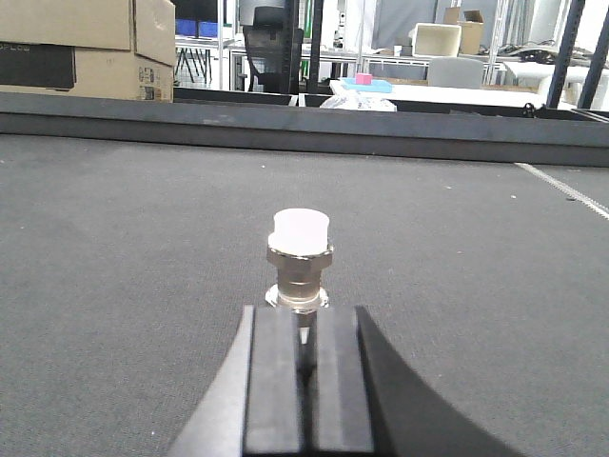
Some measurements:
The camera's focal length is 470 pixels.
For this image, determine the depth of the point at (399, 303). 42 cm.
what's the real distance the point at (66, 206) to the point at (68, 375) 34 cm.
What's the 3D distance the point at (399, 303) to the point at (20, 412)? 29 cm.
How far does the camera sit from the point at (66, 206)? 61 cm.
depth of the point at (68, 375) 32 cm.
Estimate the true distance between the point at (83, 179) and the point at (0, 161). 15 cm.
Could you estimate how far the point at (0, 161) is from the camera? 73 cm.
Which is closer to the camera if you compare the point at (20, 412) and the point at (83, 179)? The point at (20, 412).
